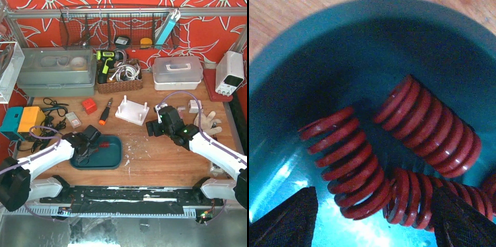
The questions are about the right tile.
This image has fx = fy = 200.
How far does the tray near (252,89) sit to either side of the jaws? Round it.
Answer: left: 3 centimeters
How far up or down in the gripper frame must the TCP shift to be aligned with the tray near (252,89)? Round it.
Answer: up: 6 centimeters
